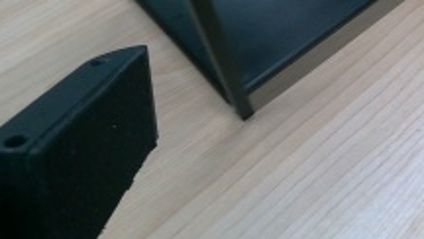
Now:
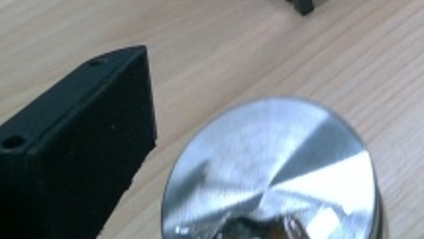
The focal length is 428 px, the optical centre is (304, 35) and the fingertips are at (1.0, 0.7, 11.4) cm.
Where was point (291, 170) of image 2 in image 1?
out of view
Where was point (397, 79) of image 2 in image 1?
[334, 191]
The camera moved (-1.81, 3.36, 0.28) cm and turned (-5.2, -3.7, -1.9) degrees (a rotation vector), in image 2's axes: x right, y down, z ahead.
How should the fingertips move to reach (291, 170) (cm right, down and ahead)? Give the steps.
Same point in image 1: out of view, so can't triangulate
Estimated depth ~ 13.3 cm
Right of the camera = (x - centre x) * depth / focal length = (291 - 304) * 13.3 / 428 = -0.4 cm
Down from the camera = (y - centre y) * depth / focal length = (170 - 35) * 13.3 / 428 = 4.2 cm
Offset = (right, down, depth) - fingertips = (-0.4, 4.2, 13.3) - (1.0, 0.7, 11.4) = (-1.4, 3.5, 1.9) cm
If I closed now, would that point be between the fingertips? no
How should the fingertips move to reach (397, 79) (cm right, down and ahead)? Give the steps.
Same point in image 1: (334, 191)
Lens distortion: small
Without the rotation = (334, 191) rotated by (5.2, 3.7, 1.9) degrees = (356, 150)
Disparity in y = 150 - 79 = 71 px
Pixels from centre = 150 - 35 = 115 px
Depth = (focal length * move down - pixels from centre * move ahead) / disparity = (428 * 3.36 - 115 * 0.28) / 71 = (1438.08 - 32.2) / 71 = 1405.88 / 71 = 19.8 cm
Right of the camera = (x - centre x) * depth / focal length = (397 - 304) * 19.8 / 428 = 4.3 cm
Down from the camera = (y - centre y) * depth / focal length = (79 - 35) * 19.8 / 428 = 2.0 cm
Offset = (right, down, depth) - fingertips = (4.3, 2.0, 19.8) - (1.0, 0.7, 11.4) = (3.3, 1.3, 8.4) cm
If I closed now, would that point be between the fingertips? no
